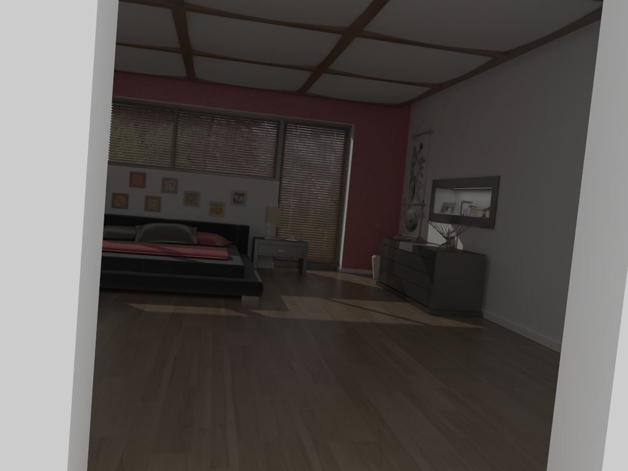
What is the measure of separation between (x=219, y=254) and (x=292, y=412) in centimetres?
317

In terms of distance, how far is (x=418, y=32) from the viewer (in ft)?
13.9

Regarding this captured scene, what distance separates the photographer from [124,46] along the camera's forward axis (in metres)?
5.54

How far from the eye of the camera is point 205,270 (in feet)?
16.6

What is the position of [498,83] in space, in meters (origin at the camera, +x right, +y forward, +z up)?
(1.82, 5.36, 1.50)

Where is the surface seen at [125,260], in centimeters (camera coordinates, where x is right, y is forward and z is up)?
(-170, 492, -22)

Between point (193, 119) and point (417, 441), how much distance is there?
6.06 meters

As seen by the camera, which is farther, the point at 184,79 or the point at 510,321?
the point at 184,79

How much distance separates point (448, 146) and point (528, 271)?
2.26m

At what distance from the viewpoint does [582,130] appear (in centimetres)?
406

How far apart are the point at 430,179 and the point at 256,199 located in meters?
2.32

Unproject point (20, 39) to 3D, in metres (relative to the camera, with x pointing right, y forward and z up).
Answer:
(-0.54, 1.00, 0.36)

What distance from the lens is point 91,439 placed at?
205cm

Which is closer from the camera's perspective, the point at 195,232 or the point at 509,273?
the point at 509,273

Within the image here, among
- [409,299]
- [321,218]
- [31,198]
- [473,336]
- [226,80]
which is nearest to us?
[31,198]

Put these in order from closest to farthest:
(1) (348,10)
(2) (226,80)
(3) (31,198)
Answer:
(3) (31,198) → (1) (348,10) → (2) (226,80)

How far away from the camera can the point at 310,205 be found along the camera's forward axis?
7785 mm

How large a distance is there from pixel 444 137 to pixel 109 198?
430 cm

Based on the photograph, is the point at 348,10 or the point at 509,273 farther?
the point at 509,273

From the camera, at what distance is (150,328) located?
12.2 feet

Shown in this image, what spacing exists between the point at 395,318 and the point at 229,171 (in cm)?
375

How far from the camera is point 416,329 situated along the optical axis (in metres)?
4.48

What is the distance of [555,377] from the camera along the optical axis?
3433 mm
